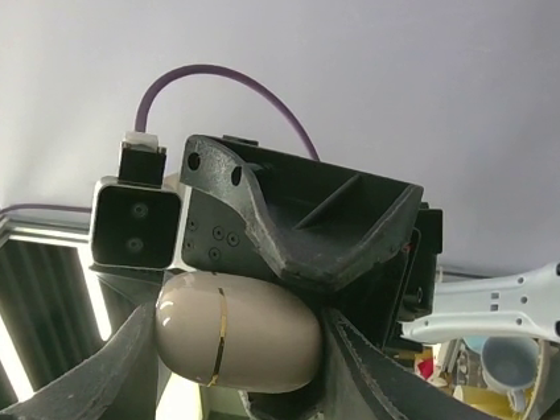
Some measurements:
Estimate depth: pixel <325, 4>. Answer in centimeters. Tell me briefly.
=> The z-distance from the camera to pixel <325, 4> is 60.5 cm.
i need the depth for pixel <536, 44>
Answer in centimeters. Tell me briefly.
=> The distance between the lens and pixel <536, 44> is 59.6 cm.
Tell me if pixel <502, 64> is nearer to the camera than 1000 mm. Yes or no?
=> yes
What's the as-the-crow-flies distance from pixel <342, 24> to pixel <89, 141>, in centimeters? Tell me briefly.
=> The straight-line distance between pixel <342, 24> and pixel <89, 141> is 40.2 cm.
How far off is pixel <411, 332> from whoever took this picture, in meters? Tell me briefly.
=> The distance between the lens and pixel <411, 332> is 0.533 m.
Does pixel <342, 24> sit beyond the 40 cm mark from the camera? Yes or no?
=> yes
